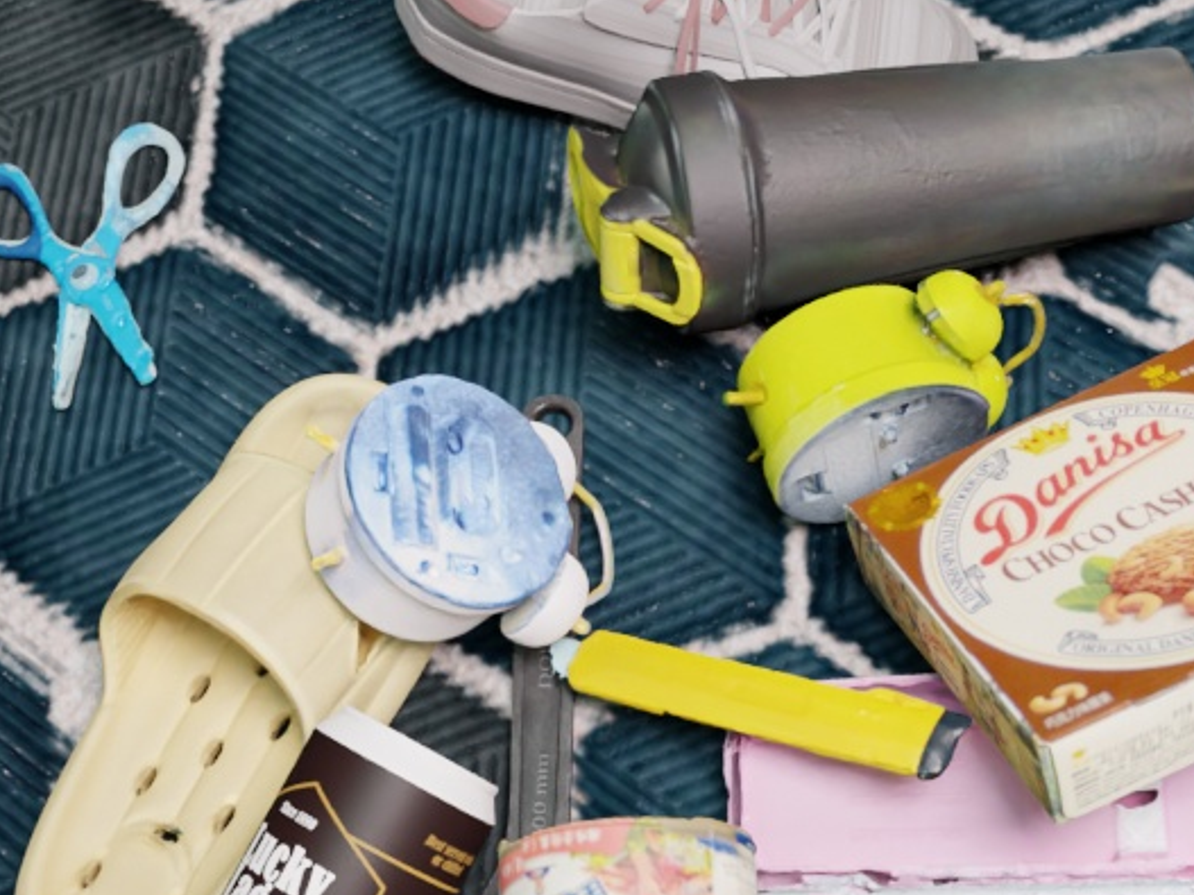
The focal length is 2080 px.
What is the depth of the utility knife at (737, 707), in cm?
71.8
